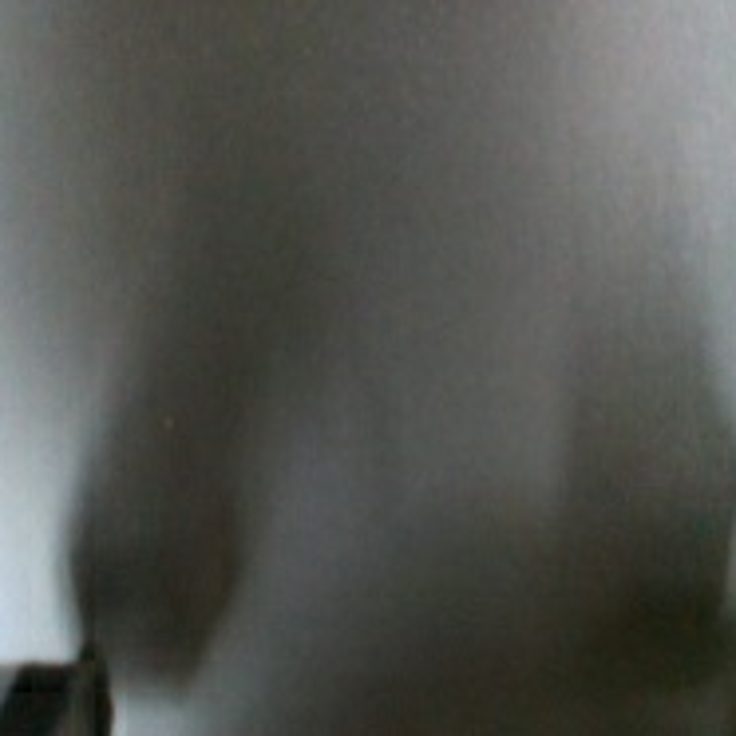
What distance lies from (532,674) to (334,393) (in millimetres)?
38

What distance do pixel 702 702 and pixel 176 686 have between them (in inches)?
3.06

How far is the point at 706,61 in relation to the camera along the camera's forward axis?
0.07m

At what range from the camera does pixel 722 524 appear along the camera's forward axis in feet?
0.28

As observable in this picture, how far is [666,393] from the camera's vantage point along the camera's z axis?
0.270 feet

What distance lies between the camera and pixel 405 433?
0.08 meters

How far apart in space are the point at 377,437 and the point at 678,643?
48 mm

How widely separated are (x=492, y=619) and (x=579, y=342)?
26mm

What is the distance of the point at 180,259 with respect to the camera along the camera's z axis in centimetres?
7.6

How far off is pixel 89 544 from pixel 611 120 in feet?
0.24

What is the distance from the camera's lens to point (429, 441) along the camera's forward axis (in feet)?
0.27

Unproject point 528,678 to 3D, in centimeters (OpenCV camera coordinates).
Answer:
(2.4, 2.6, 9.1)

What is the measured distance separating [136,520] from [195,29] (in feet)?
0.12

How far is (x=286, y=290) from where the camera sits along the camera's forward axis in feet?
0.25

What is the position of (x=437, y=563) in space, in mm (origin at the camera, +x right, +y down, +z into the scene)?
(10, 15, 87)

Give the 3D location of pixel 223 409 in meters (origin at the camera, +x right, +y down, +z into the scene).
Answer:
(-0.018, 0.003, 0.081)

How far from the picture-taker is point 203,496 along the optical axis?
8.3 cm

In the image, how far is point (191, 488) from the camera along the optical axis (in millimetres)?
83
